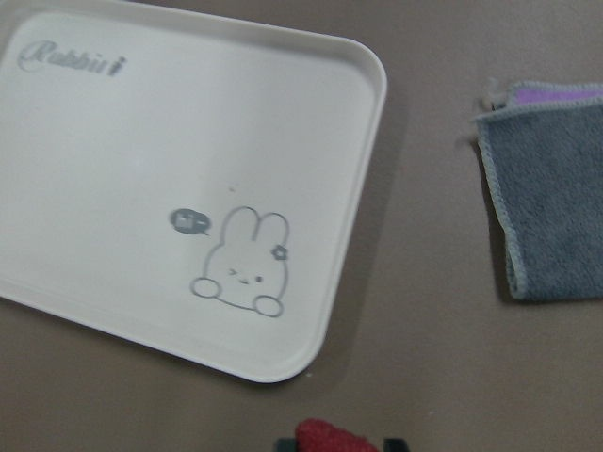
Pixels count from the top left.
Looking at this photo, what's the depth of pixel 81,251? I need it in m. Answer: 0.290 meters
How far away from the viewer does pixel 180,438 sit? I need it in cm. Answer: 25.7 centimeters
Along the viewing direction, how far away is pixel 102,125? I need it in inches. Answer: 12.2 inches
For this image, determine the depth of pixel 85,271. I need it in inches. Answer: 11.3 inches
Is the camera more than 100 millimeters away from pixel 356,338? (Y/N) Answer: Y
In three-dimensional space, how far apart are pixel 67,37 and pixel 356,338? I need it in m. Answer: 0.306 meters
